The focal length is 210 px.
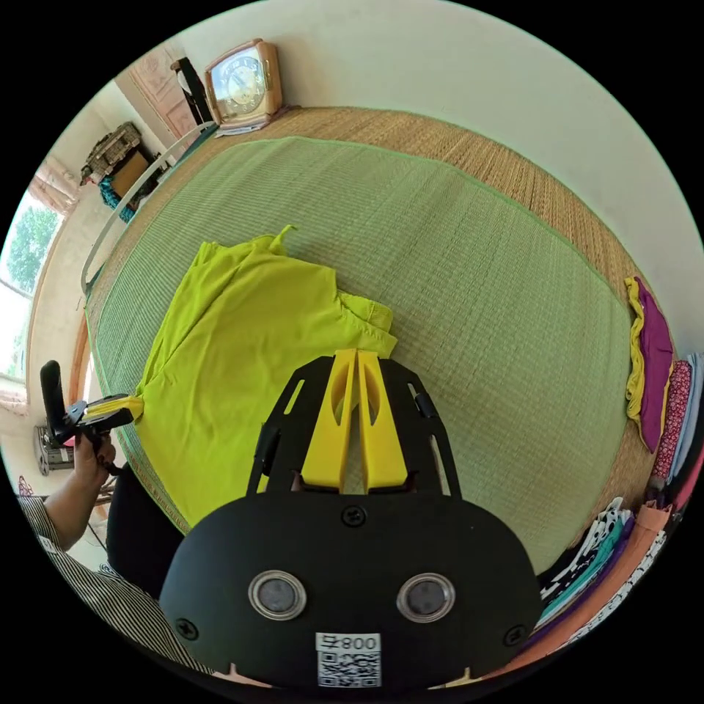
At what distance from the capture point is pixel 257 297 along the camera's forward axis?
0.659 ft

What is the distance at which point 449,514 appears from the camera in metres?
0.044

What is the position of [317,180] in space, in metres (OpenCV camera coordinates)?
(-0.064, -0.291, 0.261)

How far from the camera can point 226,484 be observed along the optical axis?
0.196m

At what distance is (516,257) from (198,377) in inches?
17.19

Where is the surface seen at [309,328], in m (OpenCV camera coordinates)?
(-0.049, -0.031, 0.214)

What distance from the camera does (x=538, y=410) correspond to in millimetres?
177

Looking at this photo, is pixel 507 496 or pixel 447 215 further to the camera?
pixel 447 215

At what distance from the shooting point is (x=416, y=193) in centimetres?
23.5

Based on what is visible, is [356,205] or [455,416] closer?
[455,416]

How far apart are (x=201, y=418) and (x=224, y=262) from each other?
194 mm

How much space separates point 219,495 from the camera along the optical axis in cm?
19.3

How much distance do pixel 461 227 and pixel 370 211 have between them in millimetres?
124

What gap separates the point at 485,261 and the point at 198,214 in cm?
52.9

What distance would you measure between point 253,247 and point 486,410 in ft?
1.015

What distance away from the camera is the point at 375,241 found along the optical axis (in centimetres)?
23.0

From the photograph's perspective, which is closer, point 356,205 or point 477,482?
point 477,482

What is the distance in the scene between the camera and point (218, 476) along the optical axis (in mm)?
199

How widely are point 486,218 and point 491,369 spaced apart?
217 mm

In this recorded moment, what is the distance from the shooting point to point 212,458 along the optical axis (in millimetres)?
203

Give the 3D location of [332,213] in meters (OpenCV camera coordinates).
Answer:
(-0.033, -0.201, 0.245)
